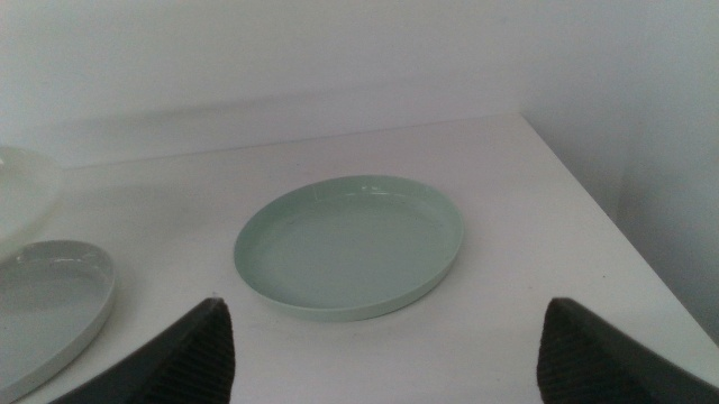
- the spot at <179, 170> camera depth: 59.7 centimetres
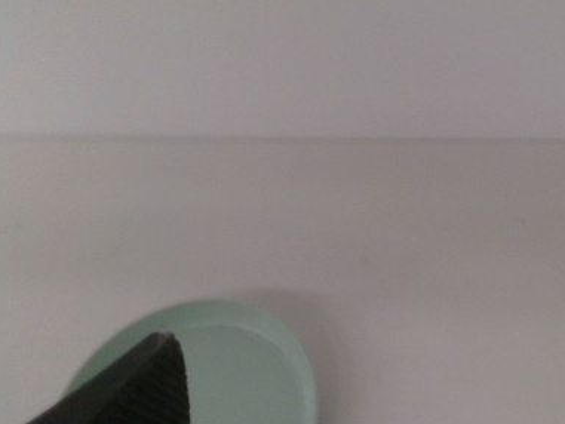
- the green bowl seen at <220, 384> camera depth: 50.5 centimetres
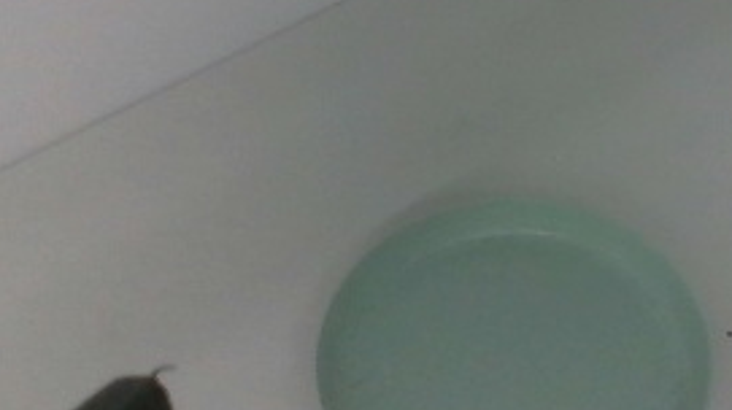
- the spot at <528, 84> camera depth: 75.5 centimetres
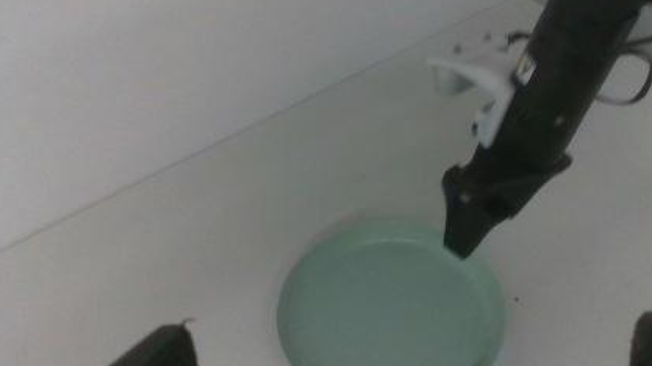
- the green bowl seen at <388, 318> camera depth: 61.3 centimetres
